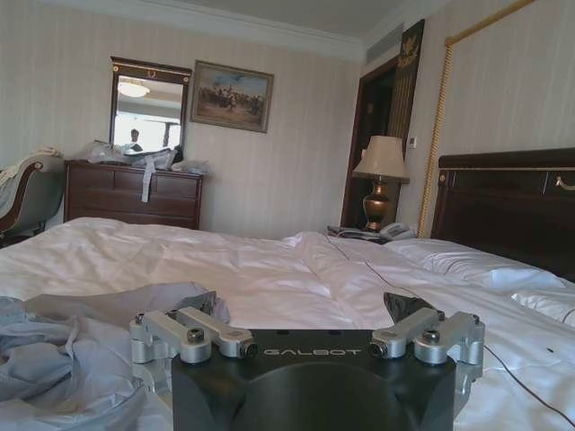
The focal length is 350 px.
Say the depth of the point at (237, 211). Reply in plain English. It's 3.85 metres away.
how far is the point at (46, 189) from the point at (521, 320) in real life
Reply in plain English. approx 3.47 metres
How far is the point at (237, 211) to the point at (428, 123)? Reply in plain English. About 2.12 metres.
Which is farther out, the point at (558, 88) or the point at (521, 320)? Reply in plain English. Probably the point at (558, 88).
